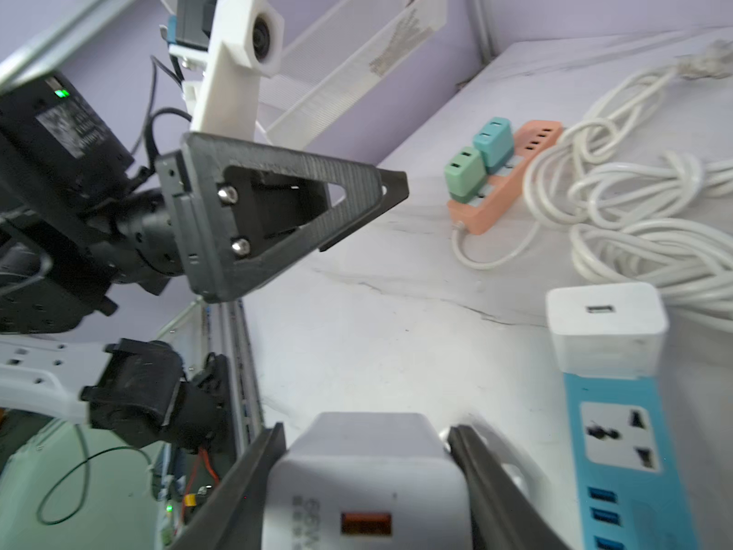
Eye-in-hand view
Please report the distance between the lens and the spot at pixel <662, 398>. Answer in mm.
I'd estimate 214 mm.

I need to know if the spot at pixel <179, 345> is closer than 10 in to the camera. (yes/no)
No.

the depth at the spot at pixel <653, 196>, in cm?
Depth: 26.6 cm.

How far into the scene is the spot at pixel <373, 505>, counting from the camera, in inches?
Approximately 2.9 in.

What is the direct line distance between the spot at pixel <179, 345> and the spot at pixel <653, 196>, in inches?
The distance is about 27.9 in.

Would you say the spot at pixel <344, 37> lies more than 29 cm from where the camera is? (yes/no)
Yes.

